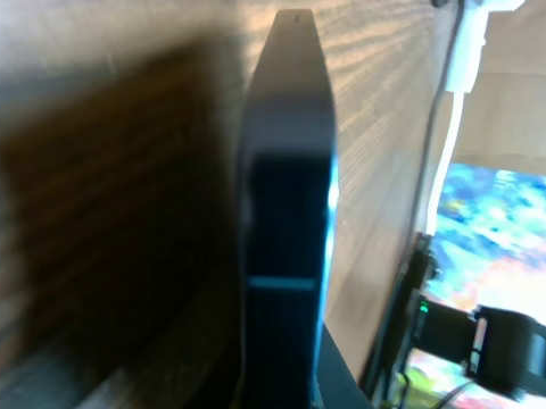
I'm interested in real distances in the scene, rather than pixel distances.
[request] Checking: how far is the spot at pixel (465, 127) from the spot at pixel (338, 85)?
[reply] about 0.822 meters
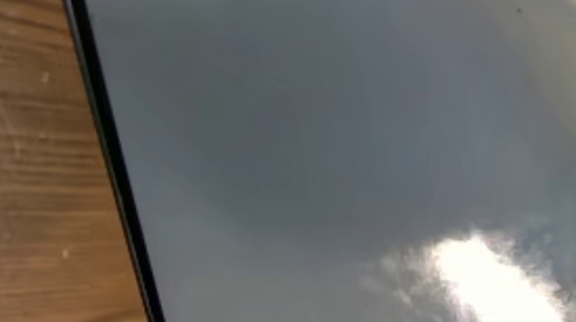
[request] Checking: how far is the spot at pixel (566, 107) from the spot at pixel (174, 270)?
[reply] about 0.050 meters
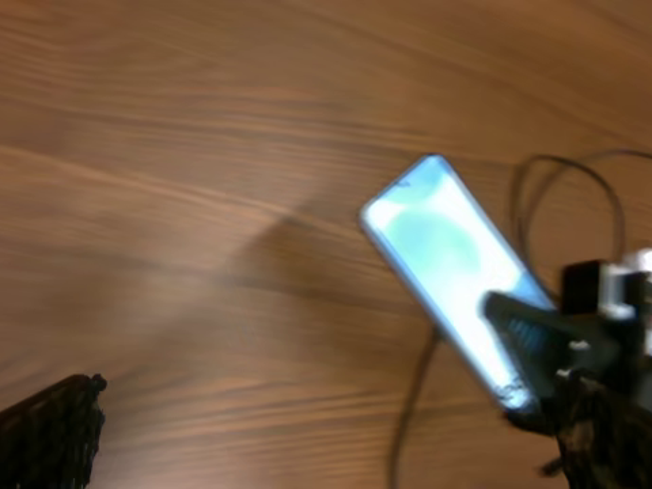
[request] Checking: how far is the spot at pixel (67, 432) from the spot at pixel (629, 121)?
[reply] about 0.764 meters
